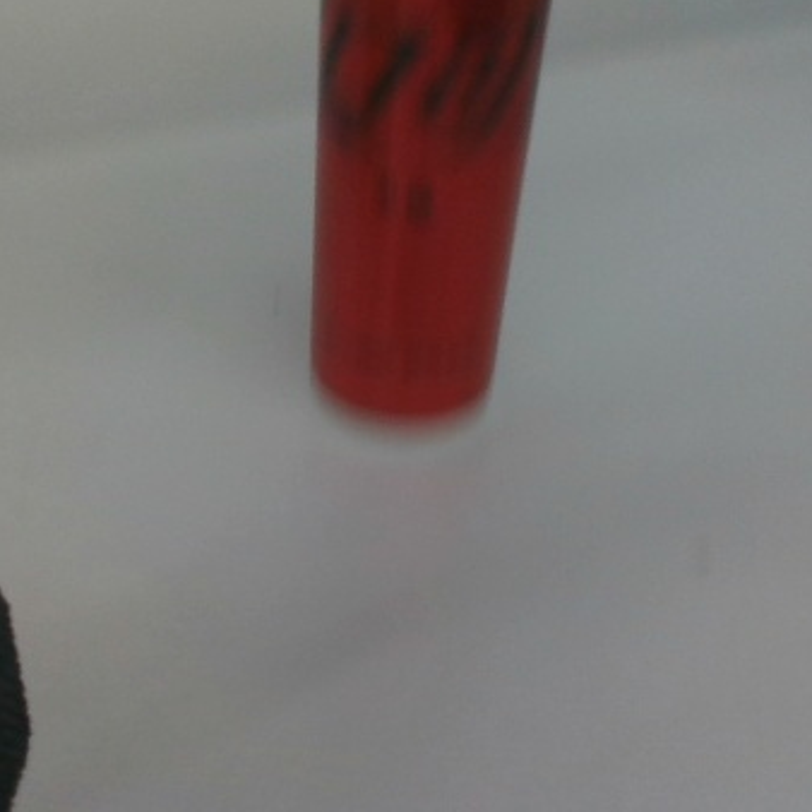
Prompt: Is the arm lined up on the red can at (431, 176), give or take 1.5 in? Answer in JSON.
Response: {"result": true}

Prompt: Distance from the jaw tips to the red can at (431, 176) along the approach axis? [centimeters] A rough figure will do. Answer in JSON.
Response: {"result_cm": 16}

